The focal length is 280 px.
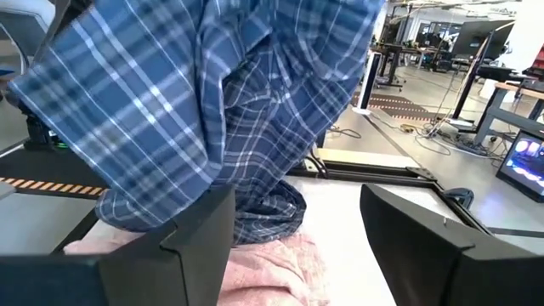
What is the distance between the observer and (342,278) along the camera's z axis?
41.9 centimetres

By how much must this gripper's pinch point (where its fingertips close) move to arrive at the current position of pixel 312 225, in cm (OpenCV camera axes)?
(6.7, 11.6, 41.4)

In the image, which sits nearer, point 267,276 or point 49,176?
point 267,276

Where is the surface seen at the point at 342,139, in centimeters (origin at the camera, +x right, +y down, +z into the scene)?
(86.2, -17.5, 337.3)

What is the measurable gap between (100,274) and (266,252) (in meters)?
0.323

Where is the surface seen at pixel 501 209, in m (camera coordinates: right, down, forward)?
(2.059, 0.493, 2.448)

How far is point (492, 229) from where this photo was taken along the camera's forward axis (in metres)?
2.149

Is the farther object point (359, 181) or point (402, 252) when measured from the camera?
point (359, 181)

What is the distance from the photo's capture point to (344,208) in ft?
1.910

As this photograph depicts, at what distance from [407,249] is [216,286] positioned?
5.7cm

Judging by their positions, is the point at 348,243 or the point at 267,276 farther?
the point at 348,243

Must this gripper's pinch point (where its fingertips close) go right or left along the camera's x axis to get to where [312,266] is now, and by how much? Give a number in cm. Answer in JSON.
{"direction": "right", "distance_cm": 5.4}

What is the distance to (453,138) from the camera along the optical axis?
392.5cm

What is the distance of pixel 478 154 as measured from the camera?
11.578 ft

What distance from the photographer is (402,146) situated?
11.329 ft

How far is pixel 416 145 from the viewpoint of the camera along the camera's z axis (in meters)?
3.545

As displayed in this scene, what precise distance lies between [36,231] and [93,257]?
55.1cm

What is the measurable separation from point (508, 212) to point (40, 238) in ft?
10.369

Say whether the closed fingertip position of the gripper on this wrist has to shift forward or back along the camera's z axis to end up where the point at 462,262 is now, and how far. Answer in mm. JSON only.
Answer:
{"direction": "back", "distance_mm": 52}

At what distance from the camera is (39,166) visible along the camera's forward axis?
60.6 centimetres

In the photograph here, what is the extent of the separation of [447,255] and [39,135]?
848mm

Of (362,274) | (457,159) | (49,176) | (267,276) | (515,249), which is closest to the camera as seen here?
(515,249)

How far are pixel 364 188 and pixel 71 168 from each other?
27.47 inches

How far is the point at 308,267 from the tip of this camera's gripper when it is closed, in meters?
0.364

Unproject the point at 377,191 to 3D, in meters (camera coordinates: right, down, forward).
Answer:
(0.037, 0.013, 0.097)

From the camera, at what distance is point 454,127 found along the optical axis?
4228 millimetres

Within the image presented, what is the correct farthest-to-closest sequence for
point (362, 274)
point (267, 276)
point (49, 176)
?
1. point (49, 176)
2. point (362, 274)
3. point (267, 276)
